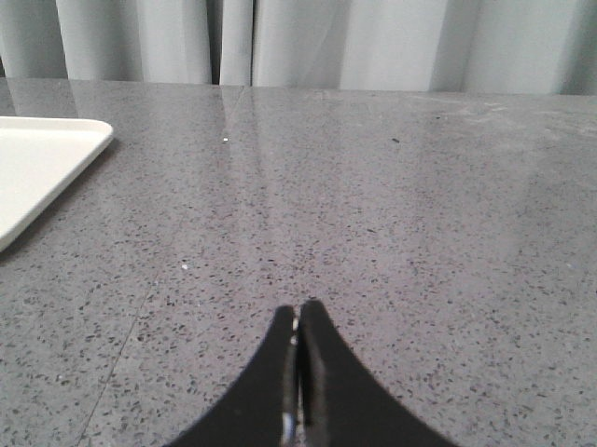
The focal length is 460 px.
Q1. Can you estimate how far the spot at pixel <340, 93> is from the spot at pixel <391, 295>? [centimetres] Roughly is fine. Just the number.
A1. 40

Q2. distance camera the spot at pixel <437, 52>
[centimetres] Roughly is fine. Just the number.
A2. 59

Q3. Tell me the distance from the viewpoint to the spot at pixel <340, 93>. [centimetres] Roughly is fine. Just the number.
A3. 59

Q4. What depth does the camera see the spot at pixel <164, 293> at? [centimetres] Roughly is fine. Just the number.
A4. 24

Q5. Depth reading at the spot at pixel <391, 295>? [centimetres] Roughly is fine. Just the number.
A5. 24

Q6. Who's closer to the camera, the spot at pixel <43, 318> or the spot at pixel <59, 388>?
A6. spot at pixel <59, 388>

